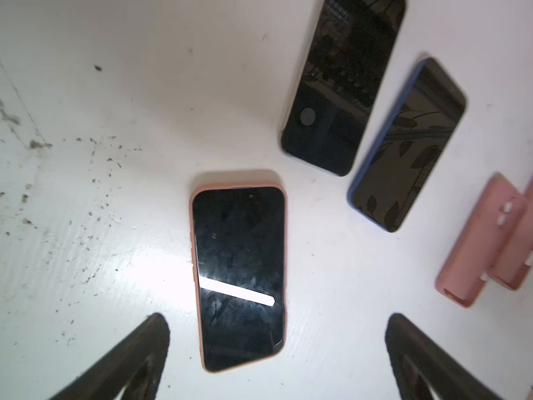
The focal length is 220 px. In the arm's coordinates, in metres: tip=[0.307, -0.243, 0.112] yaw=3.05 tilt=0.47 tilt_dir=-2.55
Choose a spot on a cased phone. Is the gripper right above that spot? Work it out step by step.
Cased phone: pixel (239, 273)
Spot straight below the gripper: (234, 249)
Offset right in the picture ≈ 0.004 m
Offset up in the picture ≈ -0.020 m
Picture right, in the arm's axes = (cos(yaw), sin(yaw)) = (cos(3.05), sin(3.05)) = (-0.996, 0.091)
Picture up, in the arm's axes = (-sin(yaw), cos(yaw)) = (-0.091, -0.996)
Move = offset right * picture right + offset up * picture up = 0.004 * (-0.996, 0.091) + (-0.020) * (-0.091, -0.996) = (-0.002, 0.020) m
New position = tip + move = (0.307, -0.243) + (-0.002, 0.020) = (0.305, -0.223) m
Length of the move = sqrt((-0.002)^2 + 0.020^2) = 0.02010 m
Lined up (within 0.02 m)? 0.02010 >= 0.02, so no
